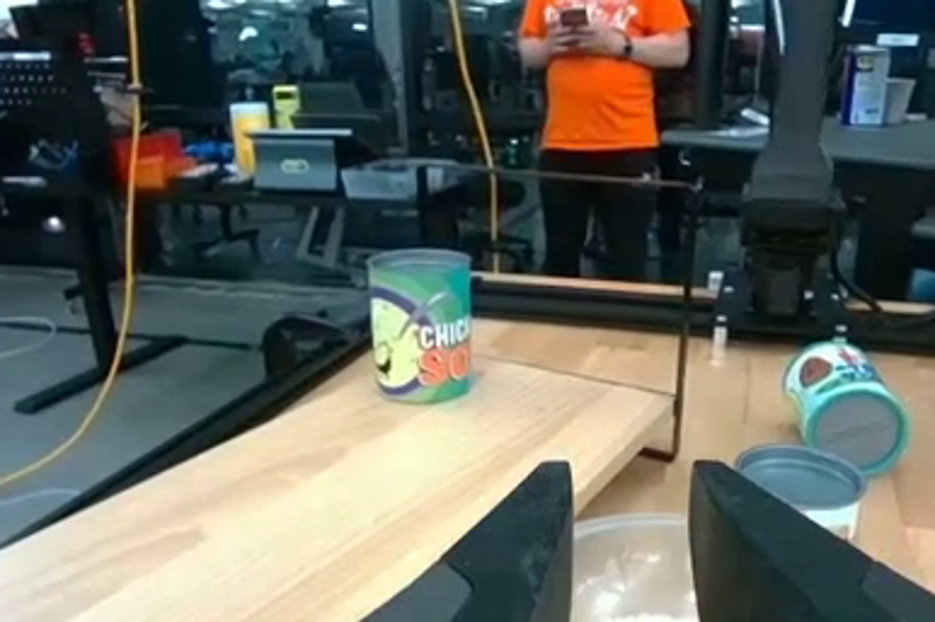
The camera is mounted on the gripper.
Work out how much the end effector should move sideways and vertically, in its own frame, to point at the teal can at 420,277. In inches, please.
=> It's 3.6 in left and 2.3 in down in the gripper's frame.
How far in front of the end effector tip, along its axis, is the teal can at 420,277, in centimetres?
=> Looks like 35.3 cm.
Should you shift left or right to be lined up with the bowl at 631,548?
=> Pretty sure it's right.
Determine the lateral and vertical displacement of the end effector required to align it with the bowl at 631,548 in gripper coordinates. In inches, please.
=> The sideways and vertical offset from the gripper's axis to the bowl at 631,548 is 1.0 in right and 6.3 in down.
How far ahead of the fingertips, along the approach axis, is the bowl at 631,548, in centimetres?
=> The bowl at 631,548: 22.5 cm.
